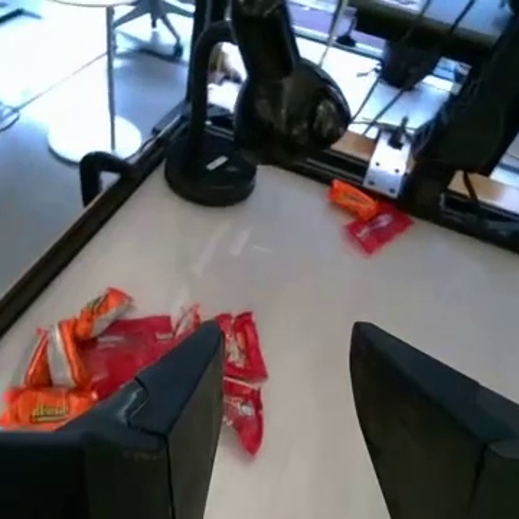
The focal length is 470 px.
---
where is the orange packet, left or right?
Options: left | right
right
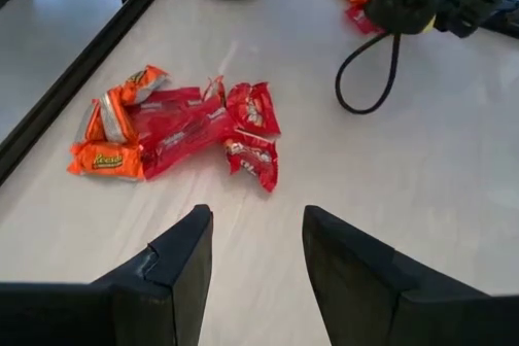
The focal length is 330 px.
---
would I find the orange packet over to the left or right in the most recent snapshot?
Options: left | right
left
